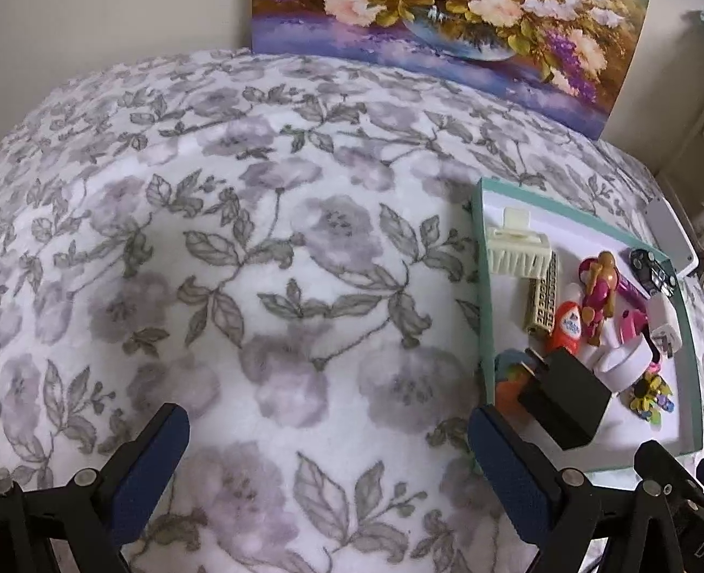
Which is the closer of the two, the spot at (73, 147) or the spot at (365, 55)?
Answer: the spot at (73, 147)
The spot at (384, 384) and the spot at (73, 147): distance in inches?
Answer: approximately 18.4 inches
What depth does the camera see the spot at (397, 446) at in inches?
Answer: approximately 7.1 inches
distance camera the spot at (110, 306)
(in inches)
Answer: approximately 7.9 inches
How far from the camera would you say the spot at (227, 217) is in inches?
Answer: approximately 9.9 inches
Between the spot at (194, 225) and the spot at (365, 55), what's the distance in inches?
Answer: approximately 14.9 inches
